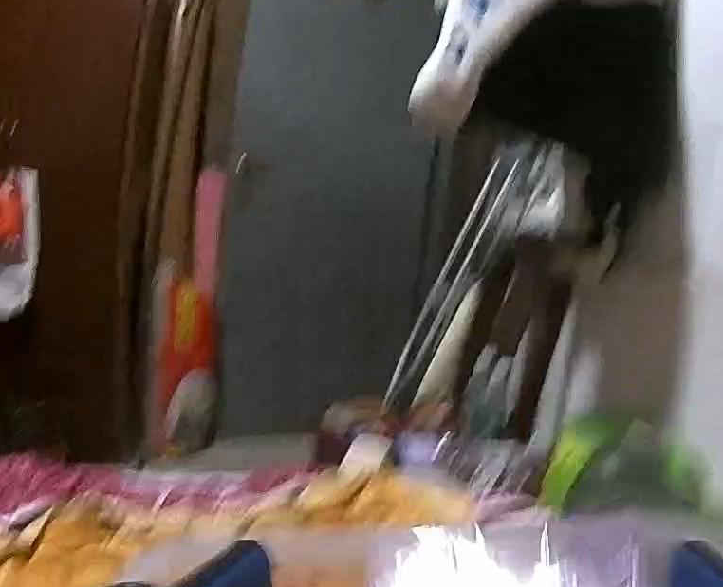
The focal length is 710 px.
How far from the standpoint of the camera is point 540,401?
1524 mm

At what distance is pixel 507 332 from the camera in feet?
5.445

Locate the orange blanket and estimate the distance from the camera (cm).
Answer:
(70, 552), 89.0 cm

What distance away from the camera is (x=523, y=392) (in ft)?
4.950

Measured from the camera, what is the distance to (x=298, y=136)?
250.5 centimetres

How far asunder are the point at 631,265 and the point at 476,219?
603 millimetres

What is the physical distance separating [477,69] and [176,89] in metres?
1.658

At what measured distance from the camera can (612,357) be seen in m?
1.336

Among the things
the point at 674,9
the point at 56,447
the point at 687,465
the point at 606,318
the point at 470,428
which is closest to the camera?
the point at 687,465

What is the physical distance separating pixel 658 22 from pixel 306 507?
106.2 centimetres

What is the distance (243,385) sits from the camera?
2.590 meters

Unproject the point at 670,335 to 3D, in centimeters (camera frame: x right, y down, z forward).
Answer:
(54.0, 6.5, 116.1)

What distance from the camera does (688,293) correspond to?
112.0 centimetres

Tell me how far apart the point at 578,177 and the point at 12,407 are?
185.7 centimetres

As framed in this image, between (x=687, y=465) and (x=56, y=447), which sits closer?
(x=687, y=465)

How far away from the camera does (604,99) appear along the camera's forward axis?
3.736 ft

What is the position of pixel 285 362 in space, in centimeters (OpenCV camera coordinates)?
(-28.5, 25.2, 261.4)

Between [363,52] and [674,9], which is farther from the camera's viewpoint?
[363,52]
